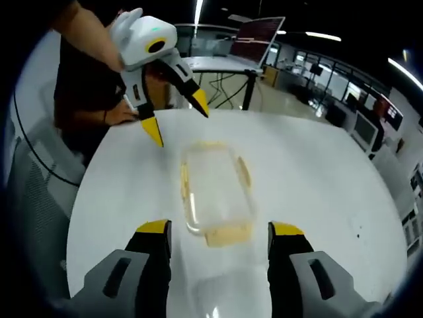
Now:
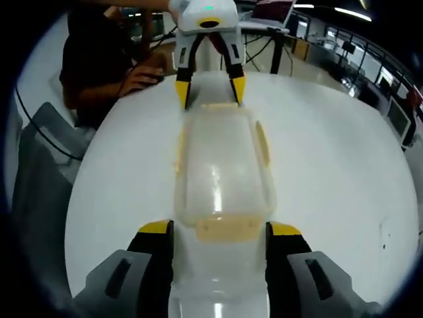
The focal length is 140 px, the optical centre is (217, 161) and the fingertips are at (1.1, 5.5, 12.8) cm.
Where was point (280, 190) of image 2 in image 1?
[260, 203]
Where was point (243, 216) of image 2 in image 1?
[235, 222]
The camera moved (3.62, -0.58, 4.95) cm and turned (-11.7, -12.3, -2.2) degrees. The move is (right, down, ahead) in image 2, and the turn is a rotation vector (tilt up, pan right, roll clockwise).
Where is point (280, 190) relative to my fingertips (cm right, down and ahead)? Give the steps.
Match in image 1: (260, 203)
Lens distortion: too large to triangulate
Estimated depth ≈ 15.1 cm
Right of the camera ≈ 7.5 cm
Down from the camera ≈ 3.5 cm
From the fingertips = (right, down, depth) − fingertips = (7.5, 3.5, 15.1) − (1.1, 5.5, 12.8) = (6.4, -2.0, 2.3) cm
Between the fingers? no
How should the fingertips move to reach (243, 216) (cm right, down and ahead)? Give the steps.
Match in image 1: (235, 222)
Lens distortion: too large to triangulate
Estimated depth ≈ 13.6 cm
Right of the camera ≈ 2.7 cm
Down from the camera ≈ 5.7 cm
From the fingertips = (right, down, depth) − fingertips = (2.7, 5.7, 13.6) − (1.1, 5.5, 12.8) = (1.6, 0.2, 0.8) cm
Between the fingers? maybe
